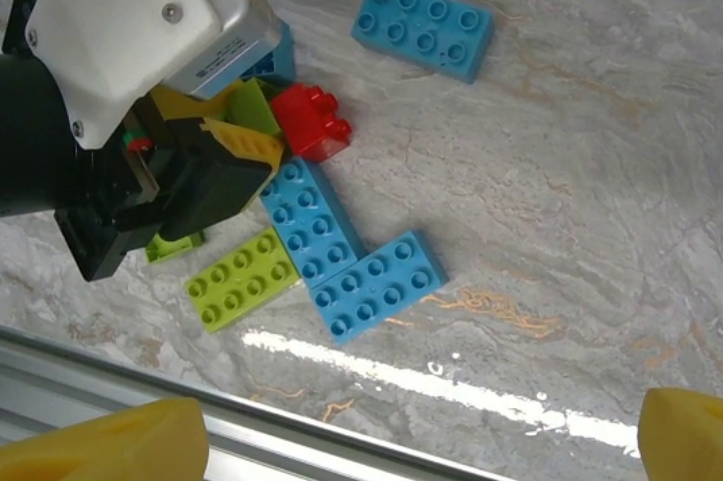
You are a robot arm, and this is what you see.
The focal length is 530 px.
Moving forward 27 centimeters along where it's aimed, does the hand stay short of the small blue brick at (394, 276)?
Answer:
Nope.
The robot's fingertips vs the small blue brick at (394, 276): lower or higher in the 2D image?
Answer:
Lower.
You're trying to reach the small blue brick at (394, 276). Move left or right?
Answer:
Left.
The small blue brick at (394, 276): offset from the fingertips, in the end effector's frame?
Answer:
1.1 centimeters to the left, then 6.3 centimeters down, then 15.2 centimeters forward.
